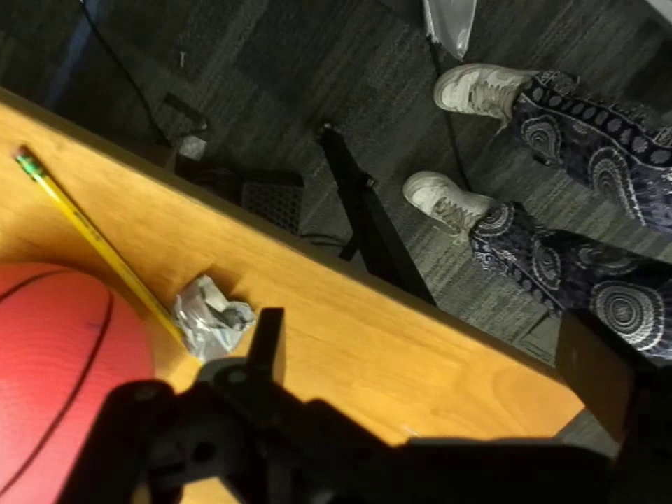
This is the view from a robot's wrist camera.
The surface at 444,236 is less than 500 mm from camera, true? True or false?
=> False
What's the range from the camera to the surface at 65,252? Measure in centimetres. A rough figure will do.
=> About 28 cm
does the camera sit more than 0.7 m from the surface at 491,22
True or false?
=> True
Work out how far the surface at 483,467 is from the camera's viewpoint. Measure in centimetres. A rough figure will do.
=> About 9 cm
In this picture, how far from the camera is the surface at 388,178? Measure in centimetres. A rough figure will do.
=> About 118 cm
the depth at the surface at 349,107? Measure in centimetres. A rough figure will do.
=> About 110 cm
